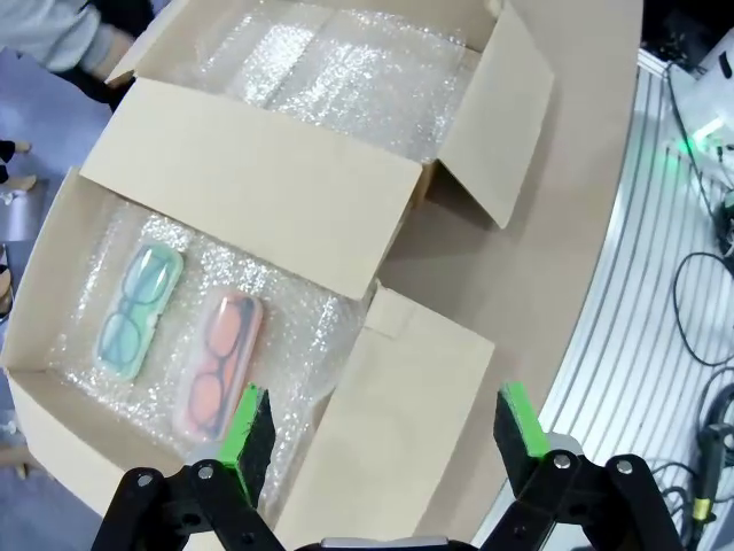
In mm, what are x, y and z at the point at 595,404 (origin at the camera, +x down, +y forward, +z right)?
(178, 525, 332)

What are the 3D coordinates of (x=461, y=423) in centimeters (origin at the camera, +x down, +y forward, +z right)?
(11.7, 32.9, 7.9)

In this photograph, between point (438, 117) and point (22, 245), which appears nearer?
point (438, 117)

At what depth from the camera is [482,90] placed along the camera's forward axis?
35.4cm

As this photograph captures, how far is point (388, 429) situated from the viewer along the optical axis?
1.035ft

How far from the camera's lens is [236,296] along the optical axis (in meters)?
0.43

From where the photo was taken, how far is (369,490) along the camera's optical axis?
0.30m

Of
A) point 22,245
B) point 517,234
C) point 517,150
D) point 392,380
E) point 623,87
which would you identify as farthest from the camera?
point 22,245

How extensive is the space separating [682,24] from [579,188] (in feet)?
7.34

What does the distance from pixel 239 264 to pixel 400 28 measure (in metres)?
0.35

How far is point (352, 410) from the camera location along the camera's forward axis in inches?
12.25

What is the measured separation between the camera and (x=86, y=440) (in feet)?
1.07

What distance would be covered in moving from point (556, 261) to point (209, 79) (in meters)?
0.48

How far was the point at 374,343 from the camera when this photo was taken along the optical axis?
32.2 cm

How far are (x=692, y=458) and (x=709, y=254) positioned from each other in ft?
1.17

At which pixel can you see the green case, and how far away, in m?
[138,310], 0.416 m

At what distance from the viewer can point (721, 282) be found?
0.55 metres

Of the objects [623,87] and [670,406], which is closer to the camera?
[623,87]
